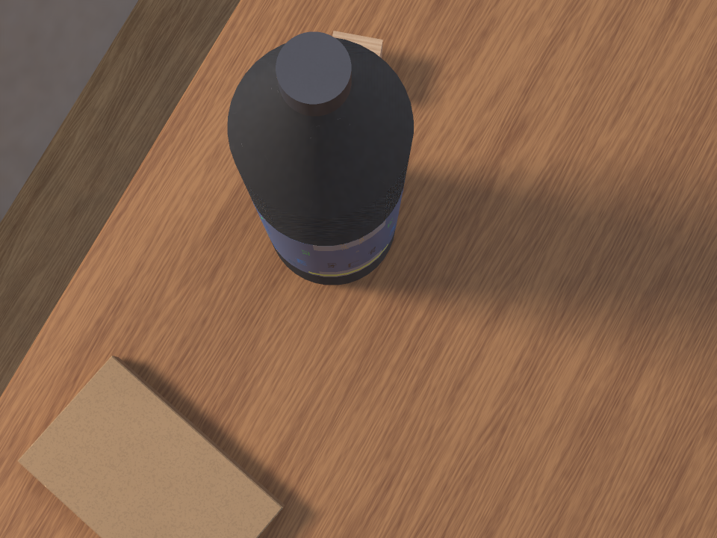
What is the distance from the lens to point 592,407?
69.4 cm

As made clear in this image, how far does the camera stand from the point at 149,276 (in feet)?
2.319

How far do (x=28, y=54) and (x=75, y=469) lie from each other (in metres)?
0.764

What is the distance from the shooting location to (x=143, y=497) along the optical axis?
0.664 meters

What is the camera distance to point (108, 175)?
4.803ft

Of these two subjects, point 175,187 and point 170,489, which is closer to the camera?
point 170,489

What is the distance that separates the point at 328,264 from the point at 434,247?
4.63 inches

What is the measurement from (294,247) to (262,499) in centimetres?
18.4

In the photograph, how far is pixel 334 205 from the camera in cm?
47.0

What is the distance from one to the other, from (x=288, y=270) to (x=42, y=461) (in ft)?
0.670

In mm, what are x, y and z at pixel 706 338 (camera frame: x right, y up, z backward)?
(238, -48, -701)

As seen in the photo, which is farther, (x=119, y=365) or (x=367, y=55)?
(x=119, y=365)

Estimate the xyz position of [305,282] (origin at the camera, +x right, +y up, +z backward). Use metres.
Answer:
(-0.036, -0.009, -0.706)

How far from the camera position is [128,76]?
1487 mm

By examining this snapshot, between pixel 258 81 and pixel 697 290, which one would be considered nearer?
pixel 258 81

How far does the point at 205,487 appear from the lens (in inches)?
26.17

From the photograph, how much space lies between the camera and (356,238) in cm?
55.0

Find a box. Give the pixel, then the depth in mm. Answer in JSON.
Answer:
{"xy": [144, 466], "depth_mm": 667}
